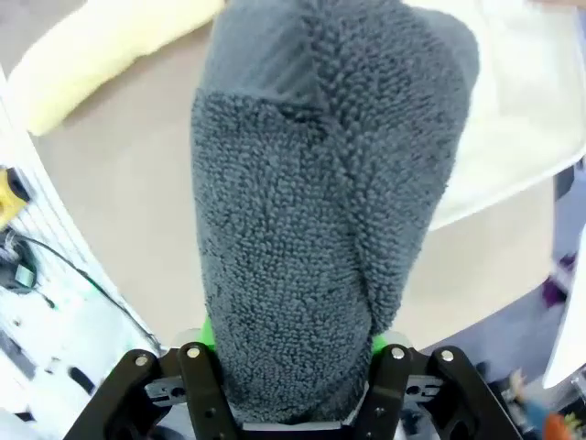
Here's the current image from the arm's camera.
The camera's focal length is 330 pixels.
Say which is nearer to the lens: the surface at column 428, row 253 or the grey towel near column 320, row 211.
grey towel near column 320, row 211
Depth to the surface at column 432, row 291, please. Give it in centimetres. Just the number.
40.4
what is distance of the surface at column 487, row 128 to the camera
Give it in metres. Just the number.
0.276
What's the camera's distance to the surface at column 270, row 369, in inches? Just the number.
3.6
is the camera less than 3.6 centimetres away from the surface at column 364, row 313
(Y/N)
N.
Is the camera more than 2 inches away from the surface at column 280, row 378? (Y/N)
Y.
